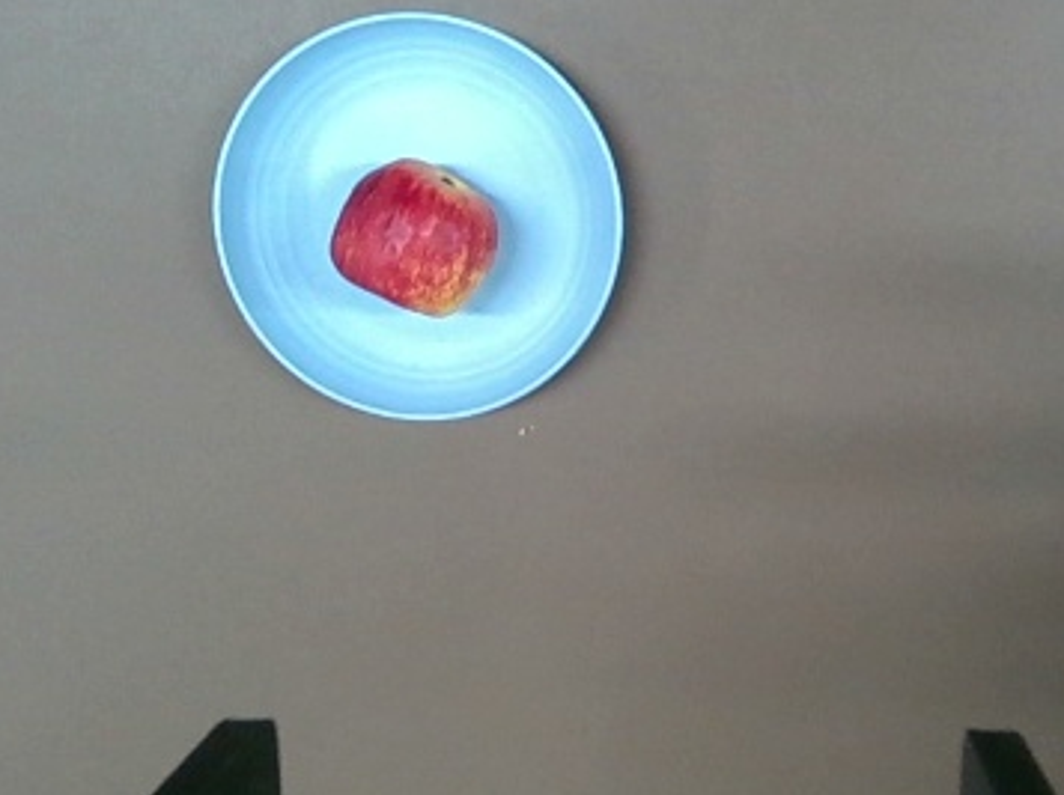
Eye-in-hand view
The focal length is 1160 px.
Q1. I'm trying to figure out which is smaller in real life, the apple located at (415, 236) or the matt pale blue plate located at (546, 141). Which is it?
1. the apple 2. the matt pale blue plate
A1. 1

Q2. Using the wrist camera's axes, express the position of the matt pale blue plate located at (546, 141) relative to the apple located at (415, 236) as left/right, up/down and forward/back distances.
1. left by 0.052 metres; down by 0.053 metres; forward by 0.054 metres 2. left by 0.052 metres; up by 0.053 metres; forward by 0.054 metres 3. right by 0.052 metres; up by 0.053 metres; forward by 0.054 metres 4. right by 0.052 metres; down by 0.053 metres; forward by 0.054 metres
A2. 3

